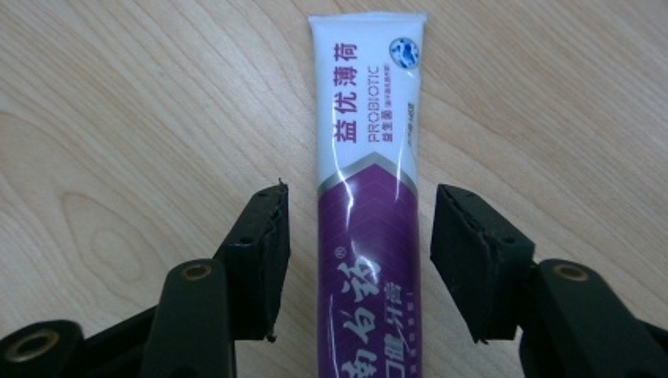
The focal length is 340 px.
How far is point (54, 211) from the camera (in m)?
0.135
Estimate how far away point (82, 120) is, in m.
0.141
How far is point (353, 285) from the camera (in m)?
0.108
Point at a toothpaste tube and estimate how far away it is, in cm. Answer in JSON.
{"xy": [367, 43], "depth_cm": 12.9}
